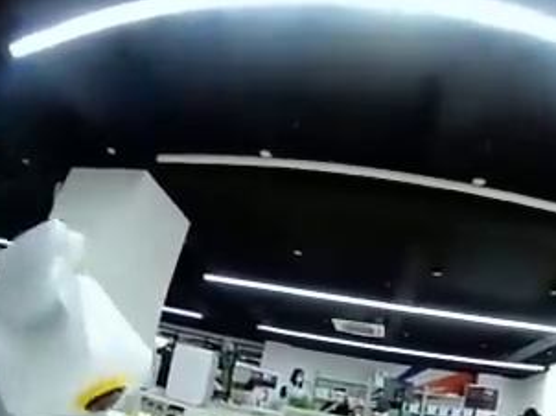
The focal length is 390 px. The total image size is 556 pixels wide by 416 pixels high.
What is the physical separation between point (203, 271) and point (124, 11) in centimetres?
392.9

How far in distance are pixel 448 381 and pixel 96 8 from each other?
5.288 m

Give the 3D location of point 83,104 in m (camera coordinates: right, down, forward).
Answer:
(-1.677, -0.946, 2.959)

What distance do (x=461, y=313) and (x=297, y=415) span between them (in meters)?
3.240

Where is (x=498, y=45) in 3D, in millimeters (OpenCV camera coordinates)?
(1091, -932, 1705)

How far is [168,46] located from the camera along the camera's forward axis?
2.335m

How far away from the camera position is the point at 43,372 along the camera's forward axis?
12.0 centimetres

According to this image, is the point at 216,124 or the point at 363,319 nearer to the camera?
the point at 216,124

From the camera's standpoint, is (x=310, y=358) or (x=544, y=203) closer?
(x=544, y=203)

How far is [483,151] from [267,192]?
187.2cm

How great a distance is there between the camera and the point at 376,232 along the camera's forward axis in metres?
3.596

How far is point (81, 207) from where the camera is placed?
11.477 feet

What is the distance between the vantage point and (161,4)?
1946 mm

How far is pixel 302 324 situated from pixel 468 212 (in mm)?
2708

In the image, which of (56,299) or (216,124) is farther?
(216,124)

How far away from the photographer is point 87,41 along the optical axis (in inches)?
93.26

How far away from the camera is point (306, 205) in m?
3.537

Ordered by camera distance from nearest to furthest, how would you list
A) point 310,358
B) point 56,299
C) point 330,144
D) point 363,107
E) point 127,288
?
point 56,299, point 363,107, point 330,144, point 127,288, point 310,358

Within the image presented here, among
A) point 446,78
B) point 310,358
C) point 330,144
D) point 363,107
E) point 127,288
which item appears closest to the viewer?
point 446,78

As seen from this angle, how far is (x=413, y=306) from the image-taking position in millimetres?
4542

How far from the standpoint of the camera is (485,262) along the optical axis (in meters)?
3.461

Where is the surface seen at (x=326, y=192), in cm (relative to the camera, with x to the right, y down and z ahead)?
(41.1, -13.5, 329.8)

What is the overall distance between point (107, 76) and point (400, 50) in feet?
6.757
